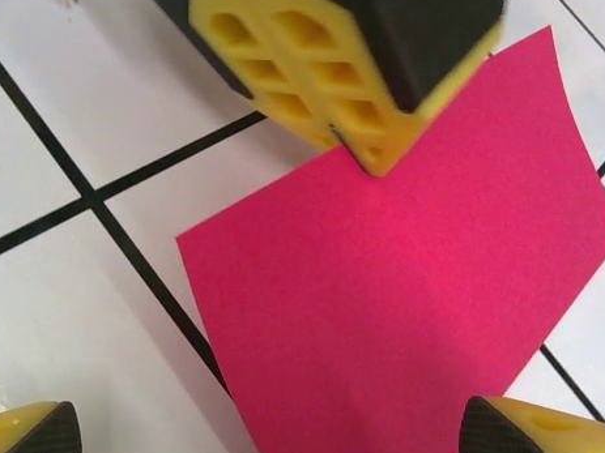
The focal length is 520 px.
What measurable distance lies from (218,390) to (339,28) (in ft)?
0.292

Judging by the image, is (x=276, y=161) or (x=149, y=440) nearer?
(x=149, y=440)

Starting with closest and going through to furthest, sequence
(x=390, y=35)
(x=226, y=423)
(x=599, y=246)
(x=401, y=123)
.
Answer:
1. (x=390, y=35)
2. (x=401, y=123)
3. (x=226, y=423)
4. (x=599, y=246)

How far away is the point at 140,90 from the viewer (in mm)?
154

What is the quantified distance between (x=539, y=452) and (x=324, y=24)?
71 mm

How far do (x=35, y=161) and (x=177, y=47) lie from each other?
0.063m

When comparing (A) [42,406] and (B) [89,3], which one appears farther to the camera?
(B) [89,3]

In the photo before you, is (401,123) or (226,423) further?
(226,423)

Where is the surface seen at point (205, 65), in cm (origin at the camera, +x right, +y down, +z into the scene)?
(-3.2, -5.3, 17.0)

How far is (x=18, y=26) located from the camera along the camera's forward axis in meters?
0.144

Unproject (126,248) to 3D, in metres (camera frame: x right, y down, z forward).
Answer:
(-0.046, 0.006, 0.131)

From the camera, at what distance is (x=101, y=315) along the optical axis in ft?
0.399

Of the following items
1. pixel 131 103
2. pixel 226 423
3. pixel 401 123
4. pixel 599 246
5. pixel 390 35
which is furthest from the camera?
pixel 599 246

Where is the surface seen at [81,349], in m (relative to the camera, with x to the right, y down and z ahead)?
(-0.052, 0.029, 0.116)

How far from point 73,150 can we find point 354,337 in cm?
9.0

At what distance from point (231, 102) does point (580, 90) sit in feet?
0.662

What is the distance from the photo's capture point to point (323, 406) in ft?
0.413

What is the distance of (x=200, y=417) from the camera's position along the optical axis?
0.122m

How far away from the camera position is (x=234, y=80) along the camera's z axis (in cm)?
12.2

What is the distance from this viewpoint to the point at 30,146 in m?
0.130

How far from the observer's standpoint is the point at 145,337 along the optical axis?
4.90 inches

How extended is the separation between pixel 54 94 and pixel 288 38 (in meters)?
0.081

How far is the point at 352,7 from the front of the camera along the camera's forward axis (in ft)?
0.259
